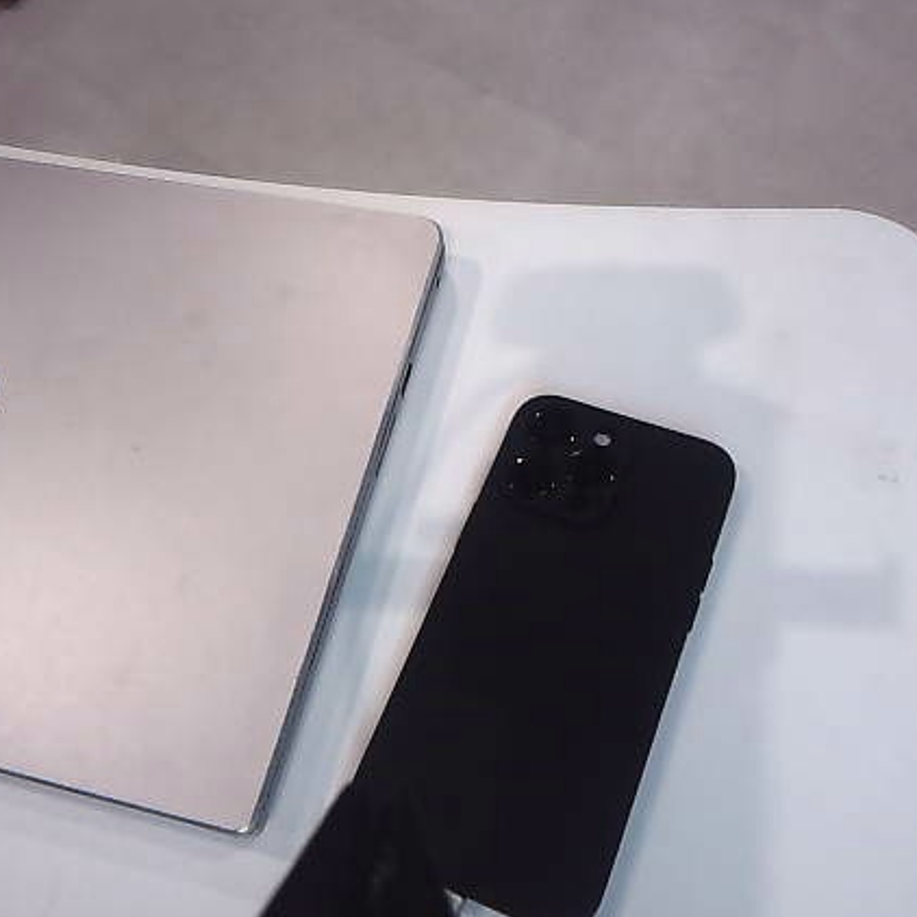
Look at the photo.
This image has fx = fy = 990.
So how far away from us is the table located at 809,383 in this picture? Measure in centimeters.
36 centimeters
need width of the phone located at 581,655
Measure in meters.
0.08 meters
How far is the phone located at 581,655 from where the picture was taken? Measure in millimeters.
310 millimeters
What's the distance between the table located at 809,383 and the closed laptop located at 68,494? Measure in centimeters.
26 centimeters
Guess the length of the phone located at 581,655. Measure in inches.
6 inches
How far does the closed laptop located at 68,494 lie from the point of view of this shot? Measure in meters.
0.34 meters
